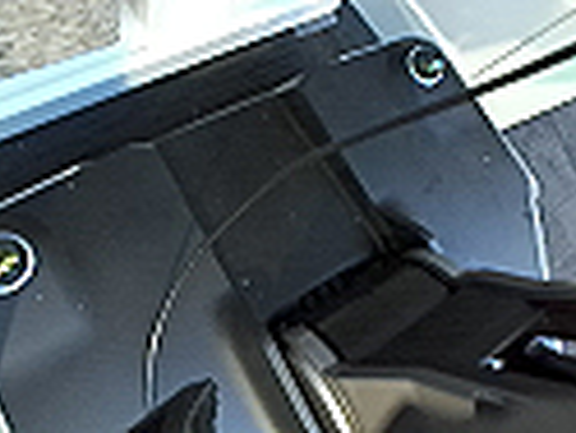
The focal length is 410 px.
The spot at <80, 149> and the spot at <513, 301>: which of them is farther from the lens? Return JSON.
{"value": "spot at <80, 149>"}
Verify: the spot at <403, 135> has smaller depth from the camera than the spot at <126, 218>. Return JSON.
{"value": false}
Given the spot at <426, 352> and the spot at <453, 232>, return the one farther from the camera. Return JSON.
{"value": "spot at <453, 232>"}
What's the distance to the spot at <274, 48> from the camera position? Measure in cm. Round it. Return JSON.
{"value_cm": 82}
